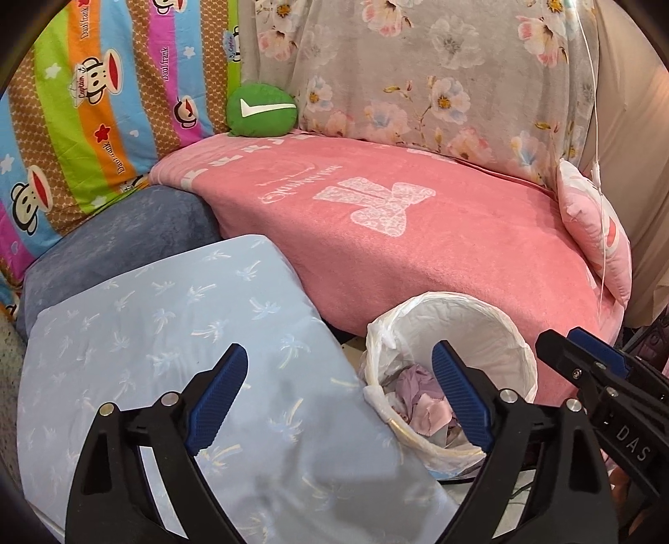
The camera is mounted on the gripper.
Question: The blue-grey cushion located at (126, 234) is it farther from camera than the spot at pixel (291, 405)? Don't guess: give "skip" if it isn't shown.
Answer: Yes.

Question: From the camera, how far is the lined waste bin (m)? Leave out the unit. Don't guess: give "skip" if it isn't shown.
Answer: 0.372

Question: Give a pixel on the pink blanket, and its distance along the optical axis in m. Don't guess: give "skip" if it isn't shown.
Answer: (418, 251), 0.416 m

